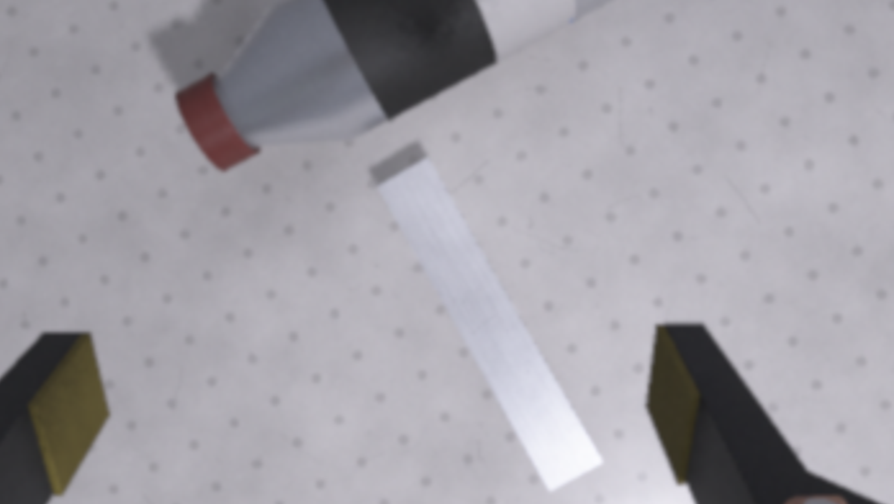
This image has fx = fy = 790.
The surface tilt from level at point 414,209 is 0 deg.
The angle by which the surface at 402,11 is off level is 10 deg.
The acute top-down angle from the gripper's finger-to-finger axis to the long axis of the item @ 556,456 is 61 deg.
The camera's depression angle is 87 deg.
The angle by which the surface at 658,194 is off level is 0 deg.
